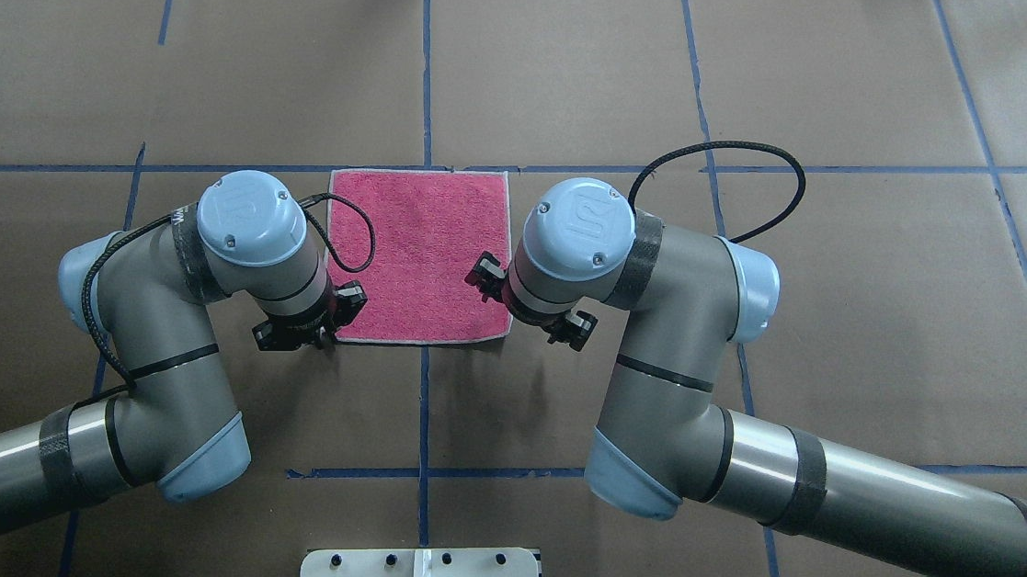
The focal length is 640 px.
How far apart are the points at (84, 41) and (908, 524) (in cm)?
113.2
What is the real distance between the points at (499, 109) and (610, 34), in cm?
22.0
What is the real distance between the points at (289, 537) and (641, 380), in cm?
46.7
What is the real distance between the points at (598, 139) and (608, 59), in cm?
14.2
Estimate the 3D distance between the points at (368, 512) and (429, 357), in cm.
19.1
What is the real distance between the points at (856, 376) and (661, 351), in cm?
47.9
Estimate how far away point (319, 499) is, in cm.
74.4
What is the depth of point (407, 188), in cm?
88.4
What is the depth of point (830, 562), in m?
0.730
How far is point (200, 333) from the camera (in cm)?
52.0
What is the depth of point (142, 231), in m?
0.515
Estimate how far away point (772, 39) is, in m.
0.981
